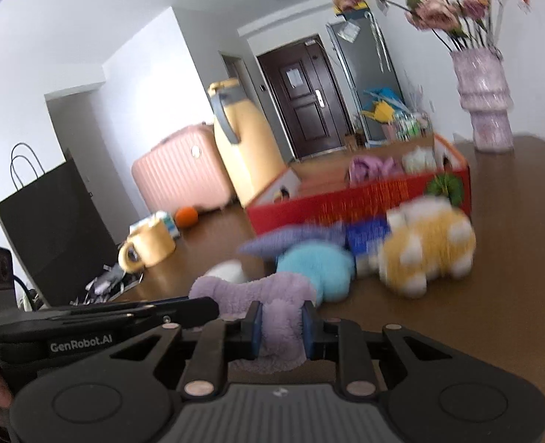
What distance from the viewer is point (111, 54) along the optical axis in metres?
2.709

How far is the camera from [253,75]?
4117 millimetres

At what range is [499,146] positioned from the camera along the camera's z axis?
44.6 cm

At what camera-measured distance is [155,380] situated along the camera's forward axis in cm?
5.8

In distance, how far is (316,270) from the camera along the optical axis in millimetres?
275

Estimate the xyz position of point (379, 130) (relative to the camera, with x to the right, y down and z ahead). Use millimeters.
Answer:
(1178, -1040, 2810)

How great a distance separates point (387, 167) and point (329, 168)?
15.6 centimetres

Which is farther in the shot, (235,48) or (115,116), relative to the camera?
(235,48)

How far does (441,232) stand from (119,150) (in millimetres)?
3973

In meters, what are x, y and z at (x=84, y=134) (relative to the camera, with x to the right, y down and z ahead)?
(-2.881, -1.389, 3.352)

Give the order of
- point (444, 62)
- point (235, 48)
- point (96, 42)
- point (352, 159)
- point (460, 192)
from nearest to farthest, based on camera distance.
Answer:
point (460, 192) < point (352, 159) < point (444, 62) < point (96, 42) < point (235, 48)

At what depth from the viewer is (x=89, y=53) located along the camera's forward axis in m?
2.350

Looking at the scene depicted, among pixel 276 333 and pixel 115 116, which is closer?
pixel 276 333

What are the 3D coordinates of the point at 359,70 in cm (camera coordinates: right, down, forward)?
(95.0, -170.7, 263.6)

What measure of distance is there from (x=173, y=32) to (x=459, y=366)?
3.442 metres

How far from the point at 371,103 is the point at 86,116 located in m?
3.871

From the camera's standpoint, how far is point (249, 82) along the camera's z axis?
399.0 centimetres

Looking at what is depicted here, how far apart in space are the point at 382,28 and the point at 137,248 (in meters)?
3.014

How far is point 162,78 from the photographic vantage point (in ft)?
8.918

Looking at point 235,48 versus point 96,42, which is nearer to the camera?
point 96,42

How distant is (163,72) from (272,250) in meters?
3.200

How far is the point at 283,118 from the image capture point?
15.577 ft

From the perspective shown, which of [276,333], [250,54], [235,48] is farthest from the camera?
[250,54]
